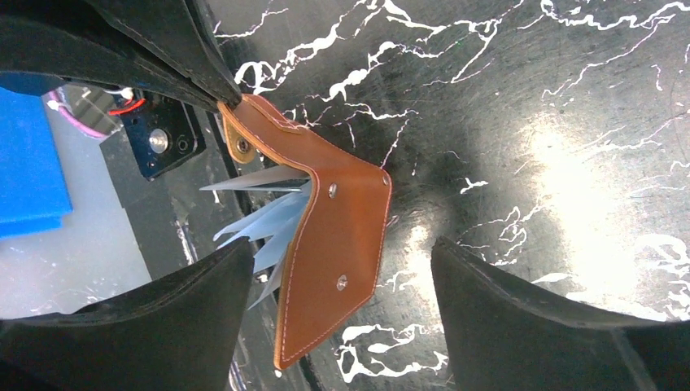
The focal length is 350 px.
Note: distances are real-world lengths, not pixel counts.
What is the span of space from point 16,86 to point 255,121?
183 millimetres

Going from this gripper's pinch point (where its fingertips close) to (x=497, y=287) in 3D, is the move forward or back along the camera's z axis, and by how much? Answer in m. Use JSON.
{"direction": "back", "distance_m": 0.059}

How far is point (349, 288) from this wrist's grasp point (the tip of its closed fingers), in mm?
48

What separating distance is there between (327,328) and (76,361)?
0.131 m

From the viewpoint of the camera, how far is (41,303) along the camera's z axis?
38.5 cm

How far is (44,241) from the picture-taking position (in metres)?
0.373

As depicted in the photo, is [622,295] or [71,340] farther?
[622,295]

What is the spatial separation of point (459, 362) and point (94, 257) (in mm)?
369

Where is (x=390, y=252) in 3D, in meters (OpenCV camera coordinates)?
(0.030, 0.035, 0.234)

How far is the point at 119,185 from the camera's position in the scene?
1.055 ft

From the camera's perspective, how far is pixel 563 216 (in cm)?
19.5

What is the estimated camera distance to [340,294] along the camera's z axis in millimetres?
178

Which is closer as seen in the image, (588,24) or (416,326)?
(588,24)

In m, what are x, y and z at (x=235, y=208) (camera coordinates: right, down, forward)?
(-0.088, 0.008, 0.282)

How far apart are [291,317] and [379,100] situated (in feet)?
0.480

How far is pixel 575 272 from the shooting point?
19.6 cm

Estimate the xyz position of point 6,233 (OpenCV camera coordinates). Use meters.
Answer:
(-0.300, 0.030, 0.309)

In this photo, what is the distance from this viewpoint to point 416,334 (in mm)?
233

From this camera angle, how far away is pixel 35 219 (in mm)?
327

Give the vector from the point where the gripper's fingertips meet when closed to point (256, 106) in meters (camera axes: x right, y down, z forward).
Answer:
(-0.040, -0.063, 0.017)

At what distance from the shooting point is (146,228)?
0.314 metres

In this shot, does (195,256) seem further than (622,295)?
Yes

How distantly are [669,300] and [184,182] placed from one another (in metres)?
0.331

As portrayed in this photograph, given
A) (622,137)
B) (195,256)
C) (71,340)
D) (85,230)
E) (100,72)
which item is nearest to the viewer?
(71,340)

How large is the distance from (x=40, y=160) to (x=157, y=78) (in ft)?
1.044

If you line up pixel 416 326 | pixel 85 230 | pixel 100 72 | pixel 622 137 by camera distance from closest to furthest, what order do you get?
pixel 100 72, pixel 622 137, pixel 416 326, pixel 85 230

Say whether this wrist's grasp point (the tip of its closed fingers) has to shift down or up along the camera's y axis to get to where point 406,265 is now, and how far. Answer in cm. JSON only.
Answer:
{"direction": "down", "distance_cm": 2.4}
